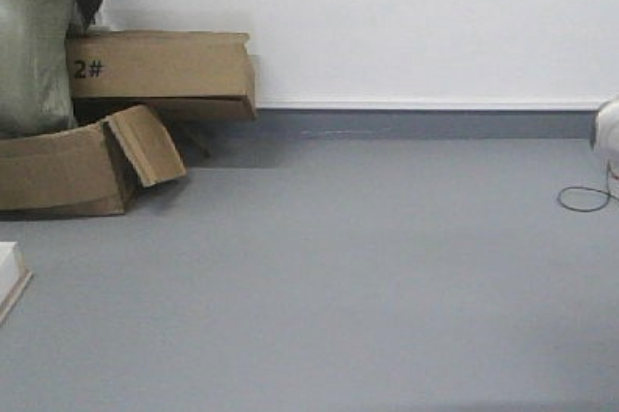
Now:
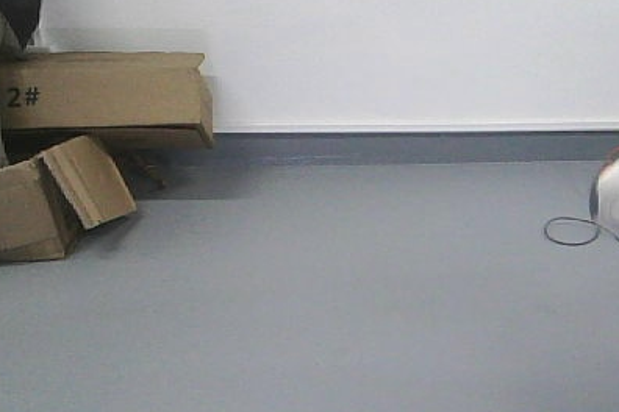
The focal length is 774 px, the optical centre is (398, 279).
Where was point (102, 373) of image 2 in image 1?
[162, 308]
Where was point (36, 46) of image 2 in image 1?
[98, 25]
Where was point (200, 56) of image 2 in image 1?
[245, 36]
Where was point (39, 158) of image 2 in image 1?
[104, 122]
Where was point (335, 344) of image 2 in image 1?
[367, 288]
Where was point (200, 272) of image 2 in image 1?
[245, 228]
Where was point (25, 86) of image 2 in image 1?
[90, 59]
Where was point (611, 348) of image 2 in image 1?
[616, 297]
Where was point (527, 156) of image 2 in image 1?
[544, 134]
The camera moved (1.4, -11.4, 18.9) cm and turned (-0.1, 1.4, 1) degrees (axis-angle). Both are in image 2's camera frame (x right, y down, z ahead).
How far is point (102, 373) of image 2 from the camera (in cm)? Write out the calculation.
Match in image 1: (162, 308)
Lens distortion: small
Without the rotation = (162, 308) rotated by (0.1, -1.4, -1) degrees = (142, 311)
Disparity in y = 311 − 373 = -62 px
Pixels from centre = 311 − 279 = 32 px
Depth = (focal length × move down − pixels from centre × move ahead) ÷ disparity = (774 × (-11.4) − 32 × 18.9) ÷ (-62) = (-8823.6 − 604.8) ÷ (-62) = -9428.4 ÷ (-62) = 152.1 cm
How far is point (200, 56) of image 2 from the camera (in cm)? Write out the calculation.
Match in image 1: (245, 36)
Lens distortion: small
Without the rotation = (245, 36) rotated by (0.1, -1.4, -1) degrees = (221, 36)
Disparity in x = 221 − 200 = 21 px
Pixels from centre = 221 − 398 = -177 px
Depth = (focal length × move right − pixels from centre × move ahead) ÷ disparity = (774 × 1.4 − (-177) × 18.9) ÷ 21 = (1083.6 − (-3345.3)) ÷ 21 = 4428.9 ÷ 21 = 210.9 cm
